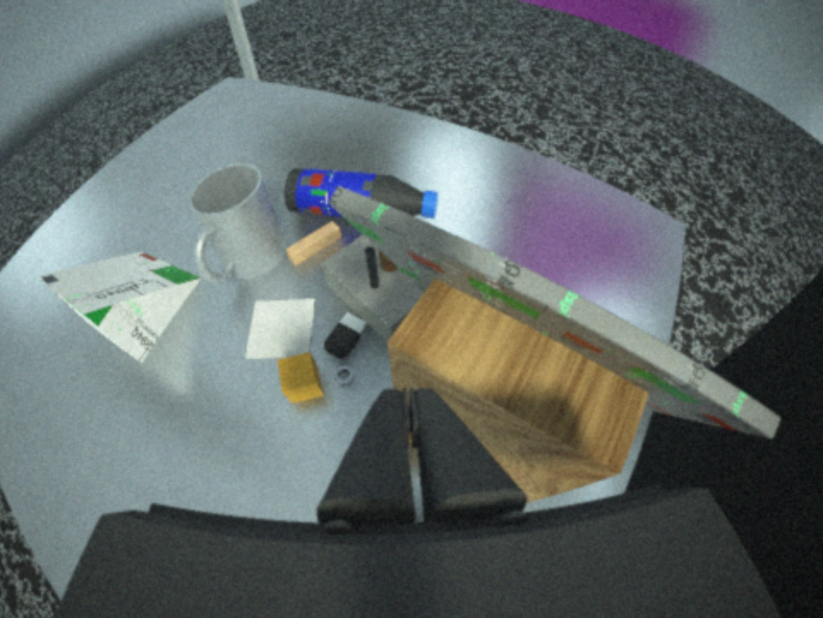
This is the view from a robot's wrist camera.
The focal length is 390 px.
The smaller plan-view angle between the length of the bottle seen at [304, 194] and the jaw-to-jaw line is 15°.
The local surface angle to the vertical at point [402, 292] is 90°.
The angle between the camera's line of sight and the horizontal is 58°.
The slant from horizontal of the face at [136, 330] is 90°.
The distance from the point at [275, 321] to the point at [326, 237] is 4 in.
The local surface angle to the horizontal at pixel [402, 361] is 89°.
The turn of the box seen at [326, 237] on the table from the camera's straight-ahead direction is 50°.
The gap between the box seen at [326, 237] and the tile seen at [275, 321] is 2 in.
